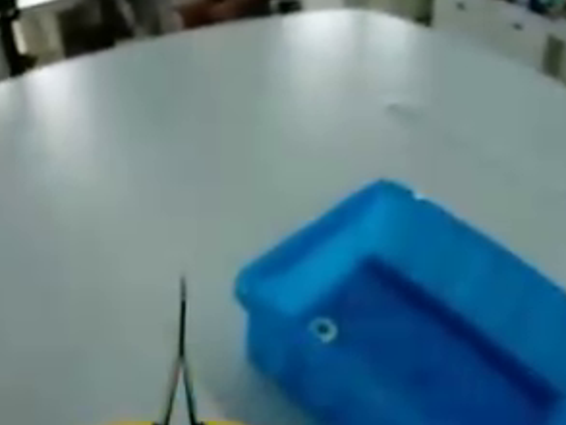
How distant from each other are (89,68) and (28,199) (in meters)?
0.347

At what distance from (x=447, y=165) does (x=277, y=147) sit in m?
0.163

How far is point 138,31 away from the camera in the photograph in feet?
6.596

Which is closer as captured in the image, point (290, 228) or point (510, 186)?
point (290, 228)

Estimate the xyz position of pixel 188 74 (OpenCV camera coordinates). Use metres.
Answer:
(-0.120, -0.185, 0.515)

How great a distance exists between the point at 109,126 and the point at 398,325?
0.330 meters

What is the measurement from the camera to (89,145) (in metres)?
0.349

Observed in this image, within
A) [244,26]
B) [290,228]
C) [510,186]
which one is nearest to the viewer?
[290,228]

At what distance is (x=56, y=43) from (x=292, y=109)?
2.535 metres

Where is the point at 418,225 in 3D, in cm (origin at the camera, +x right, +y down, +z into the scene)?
(7.8, 0.7, 22.5)

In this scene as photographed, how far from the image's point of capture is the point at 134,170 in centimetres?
31.9

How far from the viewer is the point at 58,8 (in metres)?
1.591

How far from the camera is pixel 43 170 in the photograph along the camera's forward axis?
31.2 centimetres

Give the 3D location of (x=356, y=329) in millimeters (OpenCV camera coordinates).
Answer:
(41, 61, 212)

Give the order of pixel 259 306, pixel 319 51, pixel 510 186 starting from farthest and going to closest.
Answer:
pixel 319 51, pixel 510 186, pixel 259 306

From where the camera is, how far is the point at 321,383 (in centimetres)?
15.4

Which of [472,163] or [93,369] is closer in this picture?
[93,369]

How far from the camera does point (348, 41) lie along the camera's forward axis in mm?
705

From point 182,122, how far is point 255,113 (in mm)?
78

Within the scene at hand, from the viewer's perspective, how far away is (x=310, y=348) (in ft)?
0.489

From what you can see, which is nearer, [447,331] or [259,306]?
[259,306]

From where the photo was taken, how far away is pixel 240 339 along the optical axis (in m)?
0.203

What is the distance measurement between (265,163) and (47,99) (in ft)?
1.034
